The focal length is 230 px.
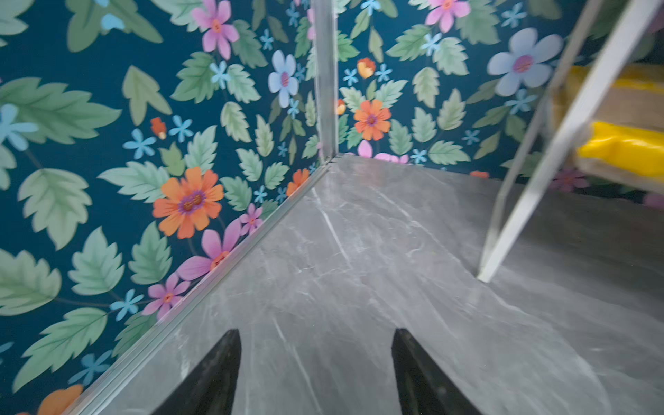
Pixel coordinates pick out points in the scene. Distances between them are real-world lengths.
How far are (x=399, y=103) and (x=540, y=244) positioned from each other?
342 mm

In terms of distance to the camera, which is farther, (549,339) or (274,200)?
(274,200)

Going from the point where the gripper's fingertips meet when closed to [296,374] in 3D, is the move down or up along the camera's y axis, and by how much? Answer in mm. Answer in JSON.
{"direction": "down", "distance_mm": 93}

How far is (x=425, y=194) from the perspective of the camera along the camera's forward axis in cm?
42.9

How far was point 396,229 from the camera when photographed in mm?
362

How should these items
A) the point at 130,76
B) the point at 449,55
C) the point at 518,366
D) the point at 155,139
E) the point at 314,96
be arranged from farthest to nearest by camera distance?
the point at 314,96, the point at 449,55, the point at 155,139, the point at 130,76, the point at 518,366

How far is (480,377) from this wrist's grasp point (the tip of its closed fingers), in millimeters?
206

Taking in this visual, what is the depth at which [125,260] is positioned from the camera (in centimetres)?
27.7

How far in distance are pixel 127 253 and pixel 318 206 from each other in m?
0.28

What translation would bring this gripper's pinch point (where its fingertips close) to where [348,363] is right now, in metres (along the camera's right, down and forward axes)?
(0.030, 0.086, 0.127)

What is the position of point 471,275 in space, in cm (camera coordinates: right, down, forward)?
(19.2, 7.6, 28.9)

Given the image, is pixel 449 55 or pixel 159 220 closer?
pixel 159 220

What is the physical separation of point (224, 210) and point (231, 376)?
353 mm

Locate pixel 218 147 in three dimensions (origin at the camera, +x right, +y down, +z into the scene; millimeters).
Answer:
(-153, -90, 355)

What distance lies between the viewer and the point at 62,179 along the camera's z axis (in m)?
0.22

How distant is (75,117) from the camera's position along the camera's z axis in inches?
8.46

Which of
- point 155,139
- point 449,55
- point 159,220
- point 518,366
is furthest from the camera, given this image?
point 449,55

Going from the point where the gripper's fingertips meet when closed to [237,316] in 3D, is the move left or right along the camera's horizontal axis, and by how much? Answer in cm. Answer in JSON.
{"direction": "left", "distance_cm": 9.3}

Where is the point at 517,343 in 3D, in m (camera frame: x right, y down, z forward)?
(0.195, 0.122, 0.227)

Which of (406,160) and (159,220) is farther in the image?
(406,160)

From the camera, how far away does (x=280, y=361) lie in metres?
0.23

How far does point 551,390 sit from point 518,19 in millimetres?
463

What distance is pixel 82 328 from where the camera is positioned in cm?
25.3

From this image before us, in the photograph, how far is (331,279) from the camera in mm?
299

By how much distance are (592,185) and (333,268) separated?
49.1 cm

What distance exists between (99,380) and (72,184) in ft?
0.71

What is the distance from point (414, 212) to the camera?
1.285 feet
